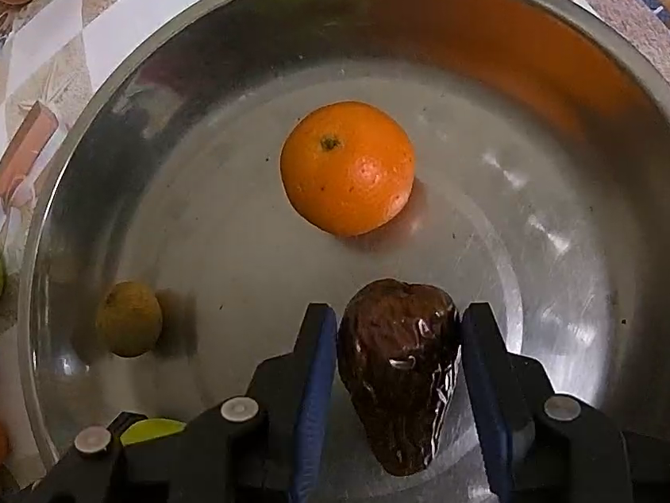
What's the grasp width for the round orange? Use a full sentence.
The width across the round orange works out to 3.9 centimetres.
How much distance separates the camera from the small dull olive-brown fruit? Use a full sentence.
Judging by eye, the small dull olive-brown fruit is 14.4 centimetres from the camera.
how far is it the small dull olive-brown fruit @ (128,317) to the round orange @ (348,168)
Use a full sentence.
The round orange lies at a distance from the small dull olive-brown fruit of about 9.2 centimetres.
